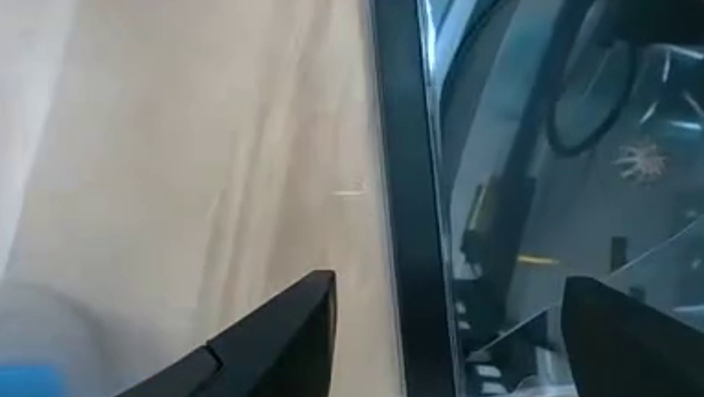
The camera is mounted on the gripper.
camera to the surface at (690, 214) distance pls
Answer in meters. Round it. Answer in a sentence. The camera is 0.16 m from the surface at (690, 214).
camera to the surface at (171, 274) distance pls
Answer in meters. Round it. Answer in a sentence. The camera is 0.15 m from the surface at (171, 274).
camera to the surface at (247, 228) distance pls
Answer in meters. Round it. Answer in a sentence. The camera is 0.16 m from the surface at (247, 228).
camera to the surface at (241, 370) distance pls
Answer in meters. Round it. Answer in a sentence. The camera is 0.07 m from the surface at (241, 370).
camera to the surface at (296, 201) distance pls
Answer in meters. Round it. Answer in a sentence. The camera is 0.16 m from the surface at (296, 201).
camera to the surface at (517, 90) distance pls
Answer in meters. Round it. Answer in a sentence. The camera is 0.16 m from the surface at (517, 90).
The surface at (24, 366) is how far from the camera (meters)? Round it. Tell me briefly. Close to 0.15 m.
